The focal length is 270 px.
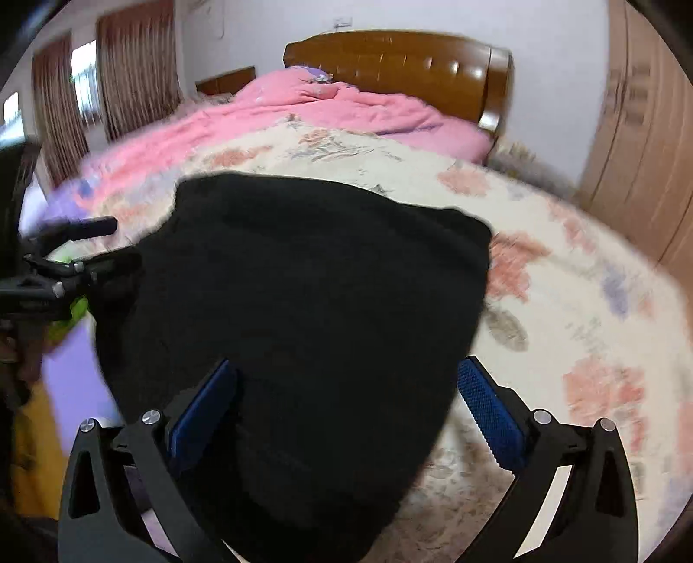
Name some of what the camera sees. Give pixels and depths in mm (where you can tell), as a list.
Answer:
- pink blanket [328,103]: 1063 mm
- bed [402,60]

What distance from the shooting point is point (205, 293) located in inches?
5.66

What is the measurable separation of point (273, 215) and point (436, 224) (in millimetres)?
125

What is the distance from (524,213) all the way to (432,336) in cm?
30.3

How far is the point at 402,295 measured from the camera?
159 millimetres

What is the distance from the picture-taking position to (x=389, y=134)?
36.03 inches

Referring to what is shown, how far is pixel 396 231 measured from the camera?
18.7cm

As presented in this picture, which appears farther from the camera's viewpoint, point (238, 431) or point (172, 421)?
point (238, 431)

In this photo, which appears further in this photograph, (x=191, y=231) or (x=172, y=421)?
(x=191, y=231)

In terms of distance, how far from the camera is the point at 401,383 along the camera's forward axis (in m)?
0.129

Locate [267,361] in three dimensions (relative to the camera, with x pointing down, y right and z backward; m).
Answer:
(0.036, -0.040, -0.124)

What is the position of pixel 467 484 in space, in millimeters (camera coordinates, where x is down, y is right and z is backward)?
(115, 69, -113)

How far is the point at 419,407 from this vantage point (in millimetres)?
124

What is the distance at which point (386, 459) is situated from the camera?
106 millimetres

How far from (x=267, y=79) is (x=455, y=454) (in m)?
2.016

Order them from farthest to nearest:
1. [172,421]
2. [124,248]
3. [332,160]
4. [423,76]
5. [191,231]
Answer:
1. [423,76]
2. [332,160]
3. [191,231]
4. [124,248]
5. [172,421]

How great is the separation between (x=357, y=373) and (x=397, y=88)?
6.105ft

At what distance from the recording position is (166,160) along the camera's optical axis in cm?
60.4
